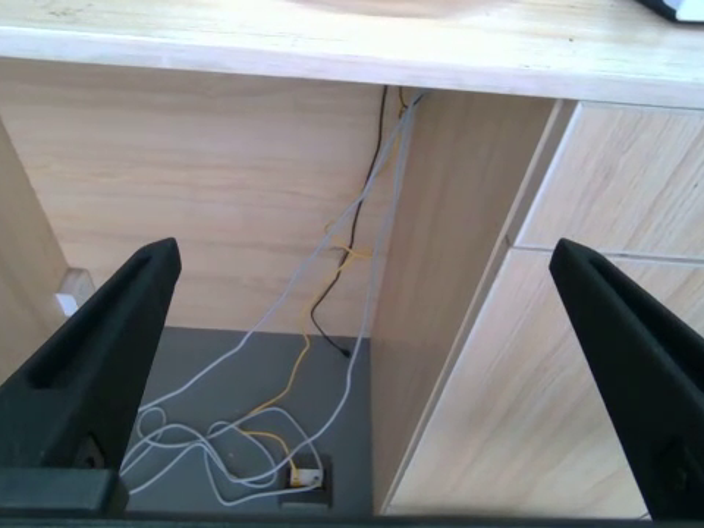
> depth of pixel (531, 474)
Around 759 millimeters
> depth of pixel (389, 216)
Around 1054 millimeters
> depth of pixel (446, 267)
Around 608 millimeters
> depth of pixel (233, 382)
Around 1255 millimeters
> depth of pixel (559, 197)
Around 383 millimeters
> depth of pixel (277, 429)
Around 1180 millimeters
